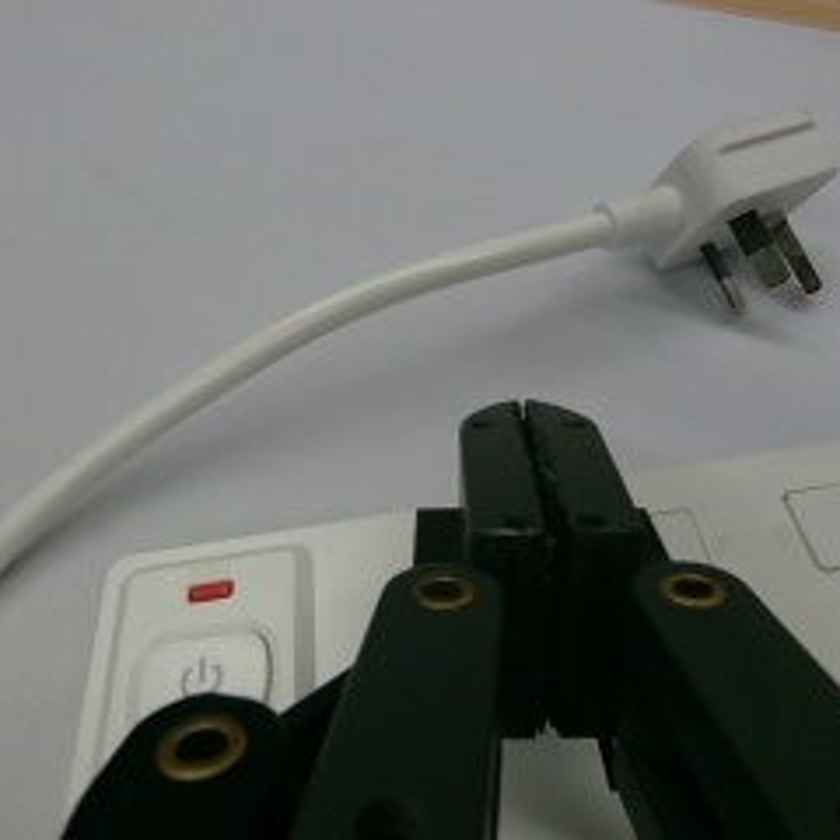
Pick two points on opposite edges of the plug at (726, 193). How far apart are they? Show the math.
Real span ≈ 3.6 cm
Edge pixels: (692, 144), (788, 282)
Apparent span = √((788 - 692)² + (282 - 144)²) = 168 px
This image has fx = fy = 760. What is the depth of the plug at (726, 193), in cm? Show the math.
Distance = focal length · real span / apparent span = 760 · 3.6 / 168 = 16.3 cm
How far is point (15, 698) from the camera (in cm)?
13.1
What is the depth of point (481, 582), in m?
0.071
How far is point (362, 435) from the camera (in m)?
0.163
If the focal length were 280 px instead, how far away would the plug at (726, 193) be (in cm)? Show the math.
Distance = focal length · real span / apparent span = 280 · 3.6 / 168 = 6.0 cm
